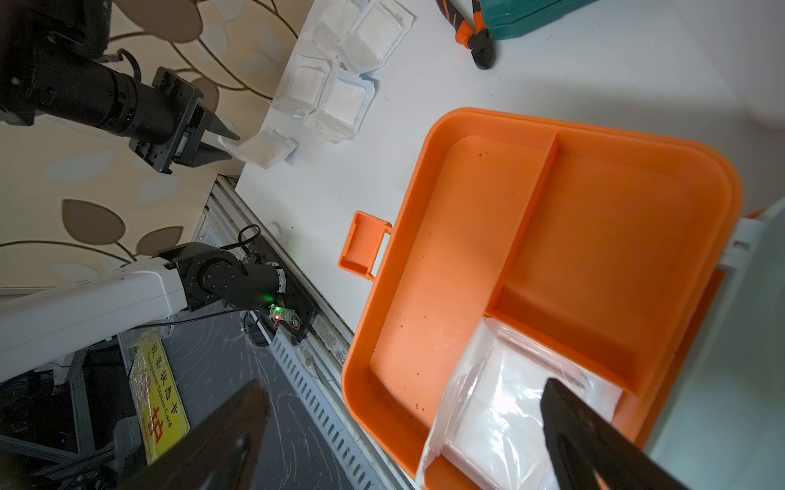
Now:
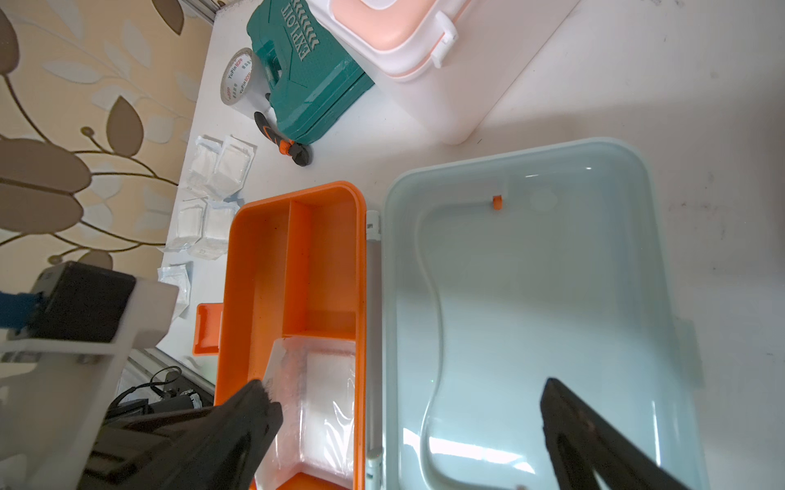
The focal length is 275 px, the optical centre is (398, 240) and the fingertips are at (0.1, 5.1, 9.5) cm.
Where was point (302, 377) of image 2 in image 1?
[480, 361]
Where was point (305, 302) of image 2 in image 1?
[508, 275]
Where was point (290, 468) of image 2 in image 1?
[439, 449]
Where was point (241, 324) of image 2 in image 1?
[401, 256]
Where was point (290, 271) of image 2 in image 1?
[515, 231]
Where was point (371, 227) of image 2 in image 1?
[743, 248]
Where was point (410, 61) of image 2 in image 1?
out of view
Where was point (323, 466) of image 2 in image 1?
[480, 471]
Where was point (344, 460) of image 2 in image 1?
[518, 485]
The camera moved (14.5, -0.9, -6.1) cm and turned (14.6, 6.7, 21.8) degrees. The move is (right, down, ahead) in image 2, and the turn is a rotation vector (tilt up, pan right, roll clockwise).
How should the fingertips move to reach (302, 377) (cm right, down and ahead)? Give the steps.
Match in image 1: (480, 361)
Lens distortion: small
Without the rotation = (480, 361) rotated by (-14.6, -6.7, -21.8) degrees = (512, 408)
Shift in x = 512 - 302 = 210 px
Pixels from centre = 512 - 398 = 114 px
Depth = (focal length × move right - pixels from centre × move ahead) / shift = (275 × 14.5 - 114 × (-6.1)) / 210 = (3987.5 - (-695.4)) / 210 = 4682.9 / 210 = 22.3 cm
Right of the camera ≈ -7.8 cm
Down from the camera ≈ 10.4 cm
From the fingertips = (right, down, depth) - fingertips = (-7.8, 10.4, 22.3) - (0.1, 5.1, 9.5) = (-7.9, 5.3, 12.8) cm
Between the fingers? no
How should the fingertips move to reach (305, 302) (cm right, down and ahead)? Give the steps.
Match in image 1: (508, 275)
Lens distortion: small
Without the rotation = (508, 275) rotated by (-14.6, -6.7, -21.8) degrees = (495, 306)
Shift in x = 495 - 305 = 190 px
Pixels from centre = 495 - 398 = 97 px
Depth = (focal length × move right - pixels from centre × move ahead) / shift = (275 × 14.5 - 97 × (-6.1)) / 190 = (3987.5 - (-591.7)) / 190 = 4579.2 / 190 = 24.1 cm
Right of the camera ≈ -8.2 cm
Down from the camera ≈ 5.1 cm
From the fingertips = (right, down, depth) - fingertips = (-8.2, 5.1, 24.1) - (0.1, 5.1, 9.5) = (-8.3, 0.0, 14.6) cm
Between the fingers? no
